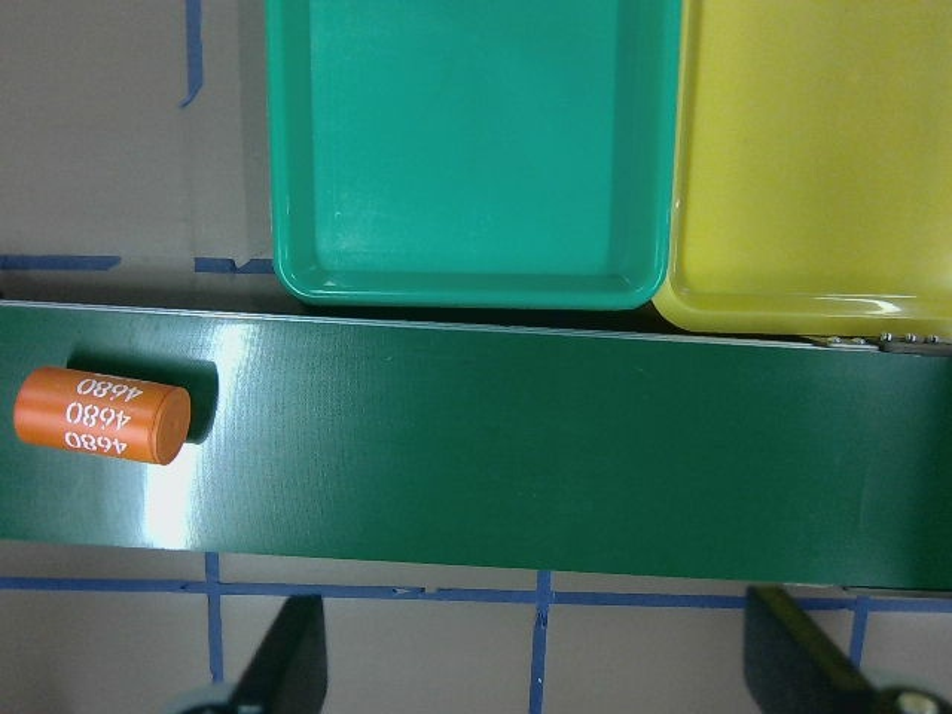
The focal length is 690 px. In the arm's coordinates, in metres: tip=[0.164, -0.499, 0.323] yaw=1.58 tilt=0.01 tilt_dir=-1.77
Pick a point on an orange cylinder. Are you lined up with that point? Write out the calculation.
Orange cylinder: at (70, 409)
Spot straight below the gripper: (504, 407)
Offset right in the image ≈ -0.246 m
Offset up in the image ≈ 0.007 m
Image right, in the arm's axes = (cos(yaw), sin(yaw)) = (cos(1.58), sin(1.58)) = (-0.009, 1.000)
Image up, in the arm's axes = (-sin(yaw), cos(yaw)) = (-1.000, -0.009)
Move = offset right × image right + offset up × image up = -0.246 × (-0.009, 1.000) + 0.007 × (-1.000, -0.009) = (-0.005, -0.246) m
New position = tip + move = (0.164, -0.499) + (-0.005, -0.246) = (0.159, -0.745) m
Distance to move = √((-0.005)² + (-0.246)²) = 0.246 m
Lined up (within 0.02 m)? 0.246 ≥ 0.02, so no
